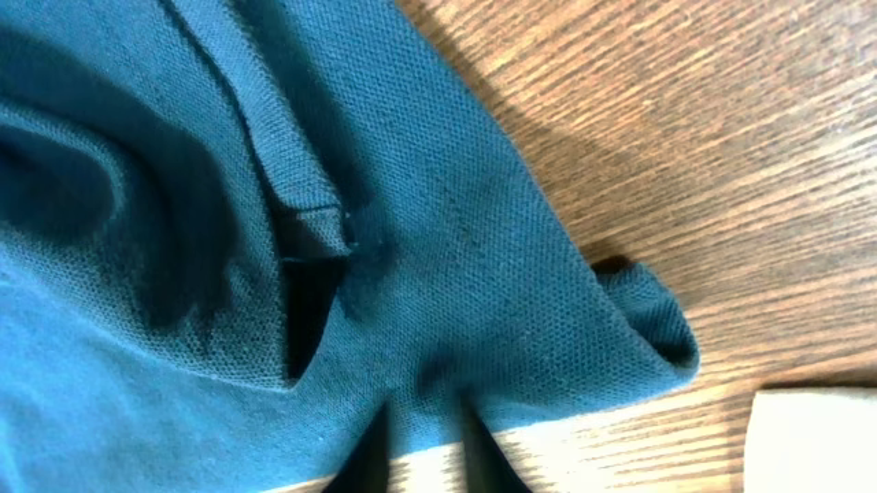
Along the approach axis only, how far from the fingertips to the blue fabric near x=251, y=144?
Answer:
2.5 centimeters.
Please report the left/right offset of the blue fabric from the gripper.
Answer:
Left 4.0 centimeters.
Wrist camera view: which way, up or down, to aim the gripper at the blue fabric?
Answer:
Up.
